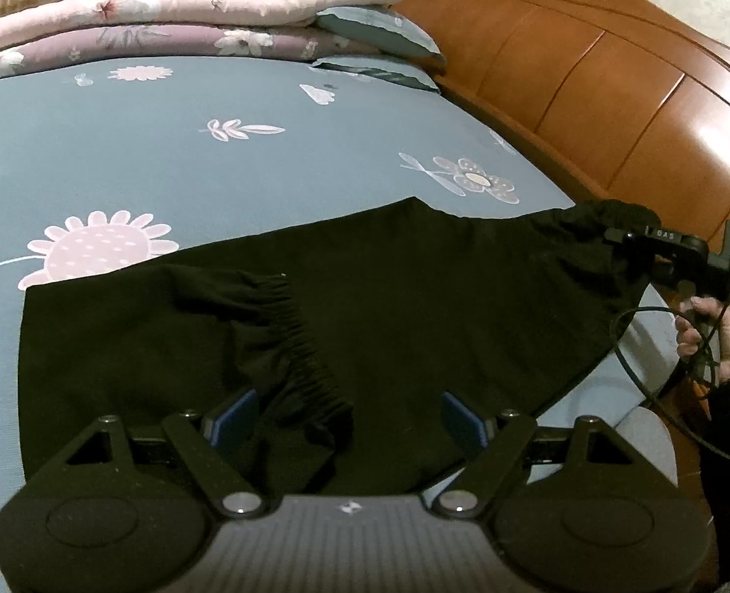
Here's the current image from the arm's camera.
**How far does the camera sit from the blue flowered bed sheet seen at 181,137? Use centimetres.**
Looks like 39.9 centimetres.

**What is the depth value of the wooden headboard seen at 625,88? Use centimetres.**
Around 56.8 centimetres.

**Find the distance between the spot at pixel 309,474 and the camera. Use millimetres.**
Somewhere near 170 millimetres.

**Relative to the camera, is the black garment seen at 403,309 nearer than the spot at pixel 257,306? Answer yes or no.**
no

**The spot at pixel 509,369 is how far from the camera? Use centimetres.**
About 29.1 centimetres.

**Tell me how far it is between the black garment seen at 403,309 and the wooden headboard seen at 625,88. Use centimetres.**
That's roughly 78.4 centimetres.

